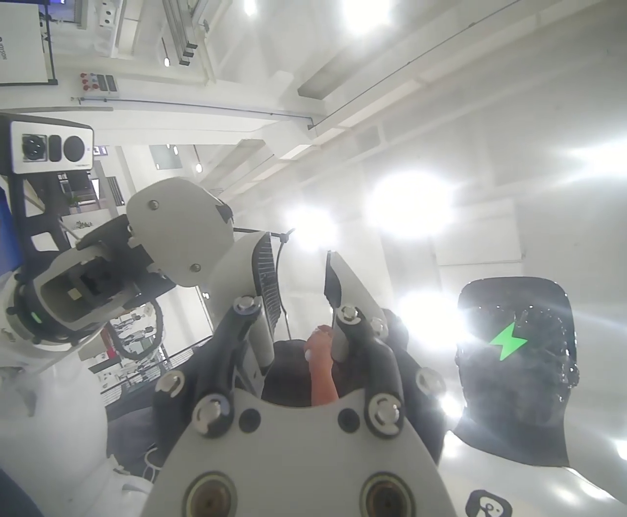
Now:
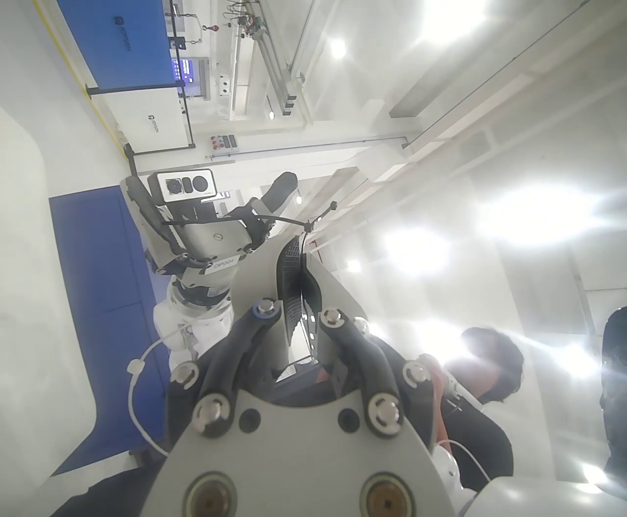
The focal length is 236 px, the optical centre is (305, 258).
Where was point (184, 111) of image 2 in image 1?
[47, 38]
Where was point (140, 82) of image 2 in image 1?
out of view
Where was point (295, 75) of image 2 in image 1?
[197, 21]
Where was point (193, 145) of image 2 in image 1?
[54, 81]
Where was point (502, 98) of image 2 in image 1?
[395, 98]
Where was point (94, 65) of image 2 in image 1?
out of view
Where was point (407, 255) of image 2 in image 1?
[307, 233]
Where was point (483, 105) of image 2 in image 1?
[379, 101]
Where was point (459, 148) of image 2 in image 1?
[356, 138]
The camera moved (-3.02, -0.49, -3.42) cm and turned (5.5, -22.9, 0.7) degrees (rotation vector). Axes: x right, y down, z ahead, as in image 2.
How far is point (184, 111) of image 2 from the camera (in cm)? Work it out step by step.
Match in image 1: (47, 38)
Lens distortion: too large to triangulate
Estimated depth ≈ 350.4 cm
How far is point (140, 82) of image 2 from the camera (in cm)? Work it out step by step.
Match in image 1: out of view, so can't triangulate
Estimated depth ≈ 278.0 cm
